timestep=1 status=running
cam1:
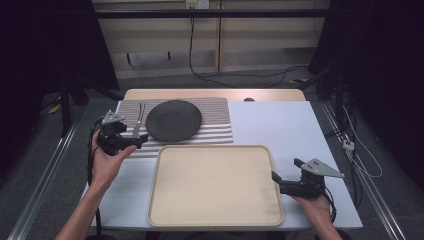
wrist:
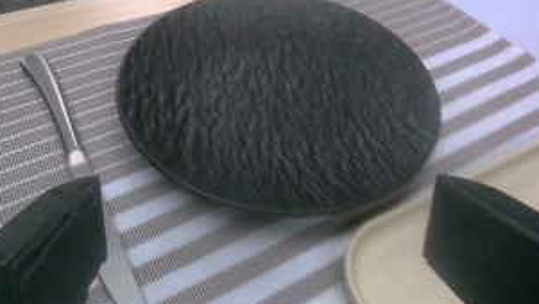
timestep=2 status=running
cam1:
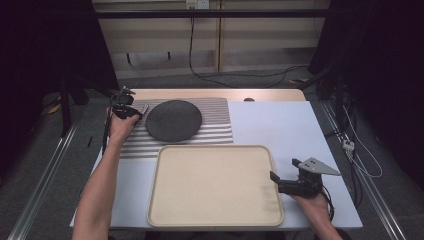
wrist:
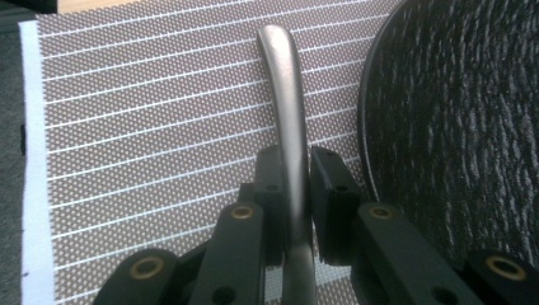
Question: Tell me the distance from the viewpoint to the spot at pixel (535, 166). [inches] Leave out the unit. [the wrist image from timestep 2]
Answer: 5.0

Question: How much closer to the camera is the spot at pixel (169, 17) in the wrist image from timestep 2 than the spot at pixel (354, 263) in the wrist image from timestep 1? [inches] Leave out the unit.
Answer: 2.0

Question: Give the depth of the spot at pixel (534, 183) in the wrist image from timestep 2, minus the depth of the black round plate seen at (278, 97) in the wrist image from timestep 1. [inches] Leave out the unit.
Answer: -5.6

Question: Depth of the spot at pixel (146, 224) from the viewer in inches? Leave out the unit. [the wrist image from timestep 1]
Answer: 8.1

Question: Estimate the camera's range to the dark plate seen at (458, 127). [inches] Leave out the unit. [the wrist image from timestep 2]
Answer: 5.1

